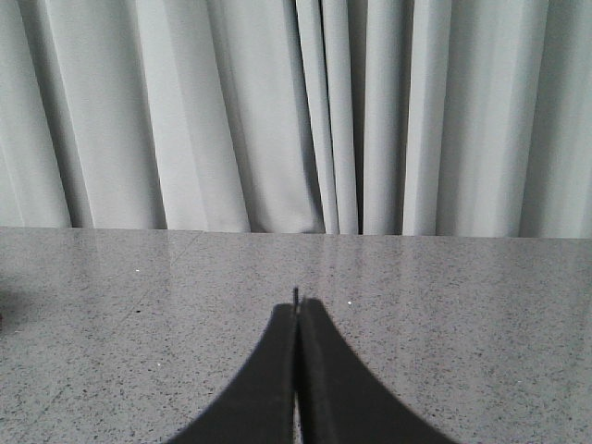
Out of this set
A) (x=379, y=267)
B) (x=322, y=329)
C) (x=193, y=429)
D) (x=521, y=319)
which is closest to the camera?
(x=193, y=429)

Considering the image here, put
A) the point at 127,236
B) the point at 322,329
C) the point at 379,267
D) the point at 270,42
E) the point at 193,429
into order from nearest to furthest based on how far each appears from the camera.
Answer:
the point at 193,429, the point at 322,329, the point at 379,267, the point at 270,42, the point at 127,236

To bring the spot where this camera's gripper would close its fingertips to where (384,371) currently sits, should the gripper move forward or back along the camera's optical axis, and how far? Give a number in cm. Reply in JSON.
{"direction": "forward", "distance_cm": 25.5}

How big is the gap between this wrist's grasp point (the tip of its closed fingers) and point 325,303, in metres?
0.364

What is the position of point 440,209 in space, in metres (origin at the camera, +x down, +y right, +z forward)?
(-0.004, 0.208, 0.669)

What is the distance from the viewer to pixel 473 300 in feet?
1.562

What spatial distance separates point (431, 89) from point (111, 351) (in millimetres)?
483

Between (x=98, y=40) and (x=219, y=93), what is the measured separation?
0.177m

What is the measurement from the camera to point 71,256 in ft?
1.979

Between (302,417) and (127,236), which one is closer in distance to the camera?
(302,417)

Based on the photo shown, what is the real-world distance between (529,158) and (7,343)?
0.653 metres

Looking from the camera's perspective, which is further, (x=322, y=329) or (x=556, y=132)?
(x=556, y=132)

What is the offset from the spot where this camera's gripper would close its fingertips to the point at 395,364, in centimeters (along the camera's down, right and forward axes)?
(9.5, 7.9, 26.2)

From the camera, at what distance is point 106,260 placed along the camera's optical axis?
591mm

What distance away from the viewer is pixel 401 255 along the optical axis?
0.585 metres

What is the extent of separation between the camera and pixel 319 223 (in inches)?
27.54

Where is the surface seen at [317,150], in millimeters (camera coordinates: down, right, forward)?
(-88, 26, 641)

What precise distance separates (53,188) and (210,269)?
0.320 metres

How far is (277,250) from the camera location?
1.998 feet

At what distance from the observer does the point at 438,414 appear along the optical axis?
1.071 ft

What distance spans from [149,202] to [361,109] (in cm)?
34.9

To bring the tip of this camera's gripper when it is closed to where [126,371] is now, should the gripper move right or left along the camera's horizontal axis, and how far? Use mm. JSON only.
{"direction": "left", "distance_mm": 144}

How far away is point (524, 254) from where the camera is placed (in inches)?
22.87

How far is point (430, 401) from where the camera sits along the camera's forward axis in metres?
0.339

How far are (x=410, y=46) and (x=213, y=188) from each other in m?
0.337

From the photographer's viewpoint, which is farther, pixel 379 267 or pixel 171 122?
pixel 171 122

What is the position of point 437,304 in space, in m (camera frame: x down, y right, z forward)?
(0.095, 0.142, 0.470)
